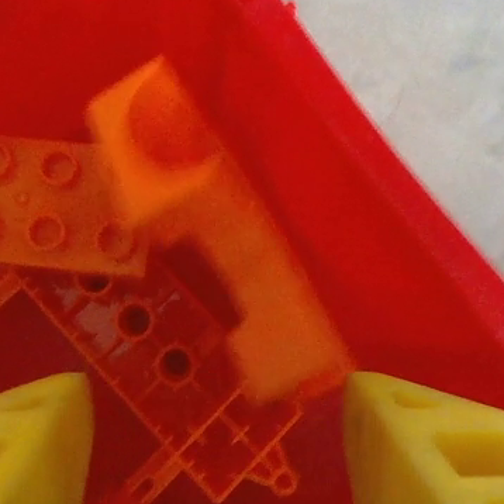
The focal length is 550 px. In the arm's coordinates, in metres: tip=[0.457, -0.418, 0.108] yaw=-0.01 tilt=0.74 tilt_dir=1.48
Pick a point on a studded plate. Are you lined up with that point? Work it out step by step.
Studded plate: pixel (37, 209)
Going straight down, the gripper lands at: (200, 387)
Gap right in the picture ≈ -0.039 m
Gap up in the picture ≈ 0.042 m
Picture right, in the arm's axes = (cos(yaw), sin(yaw)) = (cos(-0.01), sin(-0.01)) = (1.000, -0.010)
Picture up, in the arm's axes = (-sin(yaw), cos(yaw)) = (0.010, 1.000)
Move = gap right × picture right + gap up × picture up = -0.039 × (1.000, -0.010) + 0.042 × (0.010, 1.000) = (-0.039, 0.042) m
Goal = tip + move = (0.457, -0.418) + (-0.039, 0.042) = (0.418, -0.376) m
Length of the move = √((-0.039)² + 0.042²) = 0.057 m
Lined up (within 0.02 m)? 0.057 ≥ 0.02, so no
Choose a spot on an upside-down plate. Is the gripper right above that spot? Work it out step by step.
Upside-down plate: pixel (156, 382)
Going straight down, the gripper lands at: (200, 387)
Gap right in the picture ≈ -0.012 m
Gap up in the picture ≈ 0.002 m
Picture right, in the arm's axes = (cos(yaw), sin(yaw)) = (cos(-0.01), sin(-0.01)) = (1.000, -0.010)
Picture up, in the arm's axes = (-sin(yaw), cos(yaw)) = (0.010, 1.000)
Move = gap right × picture right + gap up × picture up = -0.012 × (1.000, -0.010) + 0.002 × (0.010, 1.000) = (-0.012, 0.002) m
Goal = tip + move = (0.457, -0.418) + (-0.012, 0.002) = (0.445, -0.416) m
Length of the move = √((-0.012)² + 0.002²) = 0.012 m
Lined up (within 0.02 m)? 0.012 < 0.02, so yes
